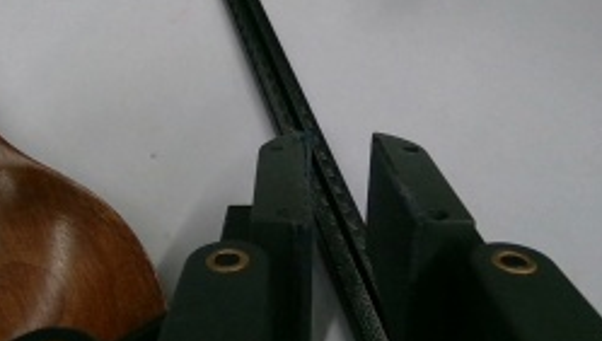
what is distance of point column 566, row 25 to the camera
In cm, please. approximately 18.2 centimetres
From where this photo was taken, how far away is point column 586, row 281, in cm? approximately 13.3 centimetres
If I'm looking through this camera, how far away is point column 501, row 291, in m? approximately 0.065 metres
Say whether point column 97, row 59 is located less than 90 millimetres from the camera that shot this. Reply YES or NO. NO
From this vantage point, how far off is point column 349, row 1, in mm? approximately 172 millimetres
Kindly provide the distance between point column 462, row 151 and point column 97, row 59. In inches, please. approximately 4.1 inches
